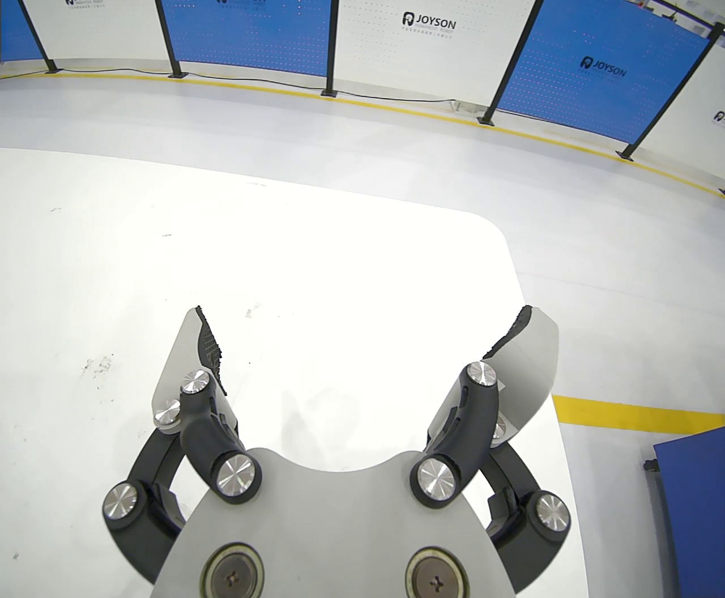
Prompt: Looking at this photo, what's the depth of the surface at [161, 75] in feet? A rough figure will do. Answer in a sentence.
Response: The camera is 7 feet from the surface at [161, 75].

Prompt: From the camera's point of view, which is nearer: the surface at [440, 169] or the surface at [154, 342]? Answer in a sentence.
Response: The surface at [154, 342] is nearer.

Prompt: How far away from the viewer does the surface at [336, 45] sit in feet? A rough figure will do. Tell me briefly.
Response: Around 6 feet.

